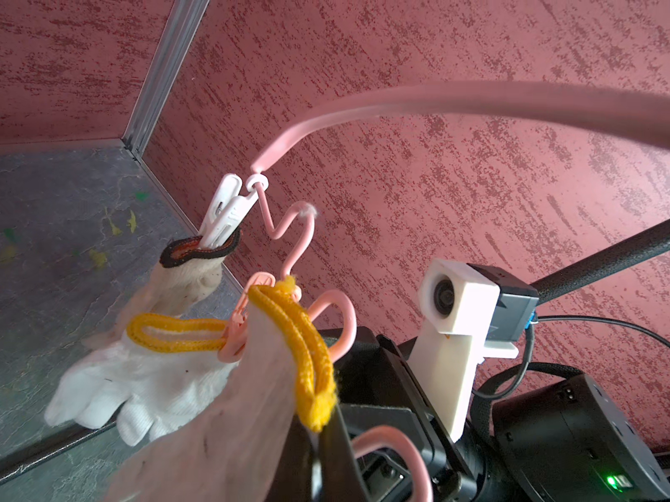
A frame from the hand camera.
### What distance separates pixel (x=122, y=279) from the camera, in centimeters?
44.3

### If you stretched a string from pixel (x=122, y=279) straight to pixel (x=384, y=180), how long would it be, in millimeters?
460

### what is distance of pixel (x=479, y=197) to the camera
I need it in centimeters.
43.6

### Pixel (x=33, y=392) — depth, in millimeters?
312

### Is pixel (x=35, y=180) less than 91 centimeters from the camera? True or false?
True

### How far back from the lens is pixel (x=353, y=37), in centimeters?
41.7

